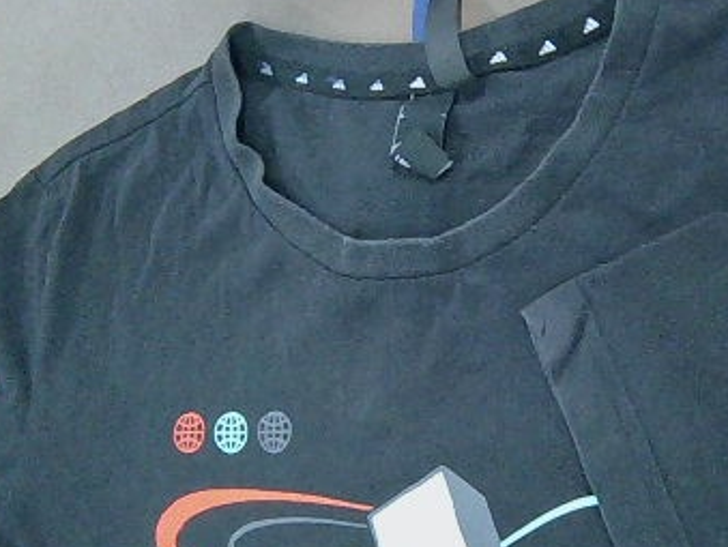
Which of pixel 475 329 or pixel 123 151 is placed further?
pixel 123 151

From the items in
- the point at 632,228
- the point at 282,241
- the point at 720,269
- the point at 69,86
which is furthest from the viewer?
the point at 69,86

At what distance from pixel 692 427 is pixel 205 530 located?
21.6cm

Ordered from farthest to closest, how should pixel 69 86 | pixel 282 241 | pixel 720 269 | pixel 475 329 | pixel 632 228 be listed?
pixel 69 86
pixel 282 241
pixel 475 329
pixel 632 228
pixel 720 269

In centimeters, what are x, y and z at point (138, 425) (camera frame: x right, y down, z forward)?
(-10.1, 6.9, 46.2)

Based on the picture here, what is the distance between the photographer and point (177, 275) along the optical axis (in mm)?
468

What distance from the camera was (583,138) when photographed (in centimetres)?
36.9

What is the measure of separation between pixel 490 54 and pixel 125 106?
0.203 meters

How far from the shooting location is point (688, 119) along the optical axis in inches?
13.80

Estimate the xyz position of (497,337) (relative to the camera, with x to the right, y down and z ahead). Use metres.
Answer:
(0.051, 0.024, 0.374)

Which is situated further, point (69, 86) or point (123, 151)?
point (69, 86)

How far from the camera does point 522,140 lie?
38.6 cm

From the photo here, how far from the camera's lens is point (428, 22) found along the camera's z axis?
409 millimetres

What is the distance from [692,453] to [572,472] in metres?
0.046

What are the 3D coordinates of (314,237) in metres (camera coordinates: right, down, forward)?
(-0.020, -0.015, 0.425)

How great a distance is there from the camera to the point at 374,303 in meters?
0.406

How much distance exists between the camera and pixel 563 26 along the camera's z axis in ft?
1.264

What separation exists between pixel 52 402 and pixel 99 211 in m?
0.095

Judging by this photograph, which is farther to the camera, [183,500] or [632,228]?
[183,500]

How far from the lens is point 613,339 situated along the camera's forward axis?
346mm

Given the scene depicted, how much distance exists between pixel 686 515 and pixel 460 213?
147 mm

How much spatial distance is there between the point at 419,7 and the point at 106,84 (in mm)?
179

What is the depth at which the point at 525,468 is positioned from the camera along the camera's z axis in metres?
0.357
